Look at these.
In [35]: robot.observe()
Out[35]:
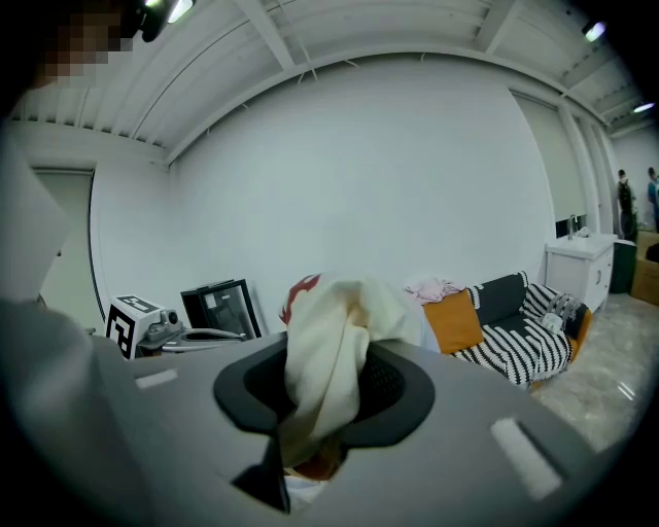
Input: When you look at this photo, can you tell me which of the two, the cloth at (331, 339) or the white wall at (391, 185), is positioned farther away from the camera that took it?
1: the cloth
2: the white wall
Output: 2
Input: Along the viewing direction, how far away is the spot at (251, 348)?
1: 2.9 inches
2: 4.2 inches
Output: 1
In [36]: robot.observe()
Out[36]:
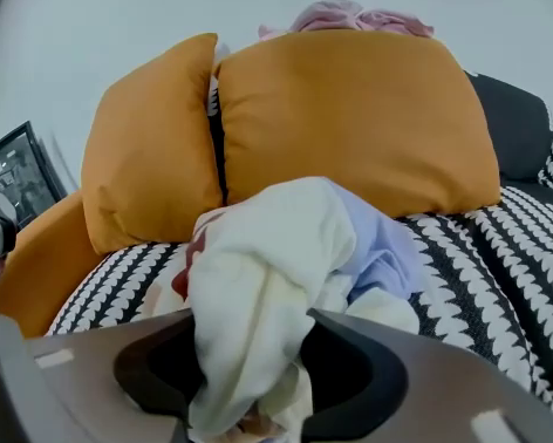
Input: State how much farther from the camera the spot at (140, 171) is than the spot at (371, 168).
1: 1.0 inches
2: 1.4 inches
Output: 2
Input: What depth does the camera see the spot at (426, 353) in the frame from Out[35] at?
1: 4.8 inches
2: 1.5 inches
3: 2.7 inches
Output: 3
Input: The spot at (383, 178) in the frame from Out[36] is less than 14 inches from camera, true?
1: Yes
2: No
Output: 1
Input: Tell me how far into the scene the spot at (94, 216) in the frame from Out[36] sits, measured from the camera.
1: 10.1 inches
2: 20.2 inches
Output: 1
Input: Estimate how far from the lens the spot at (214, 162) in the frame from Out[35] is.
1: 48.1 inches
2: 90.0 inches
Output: 1
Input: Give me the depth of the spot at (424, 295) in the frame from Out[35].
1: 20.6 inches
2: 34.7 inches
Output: 2
